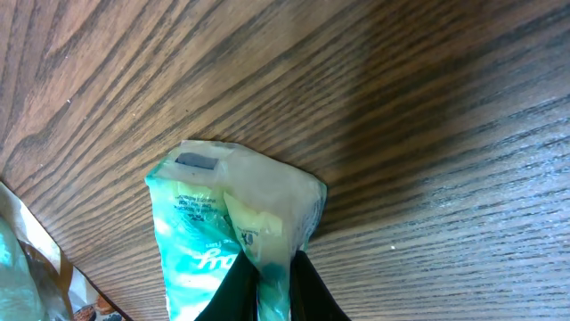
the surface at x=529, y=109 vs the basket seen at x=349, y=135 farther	Can't see any basket
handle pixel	Not in this picture
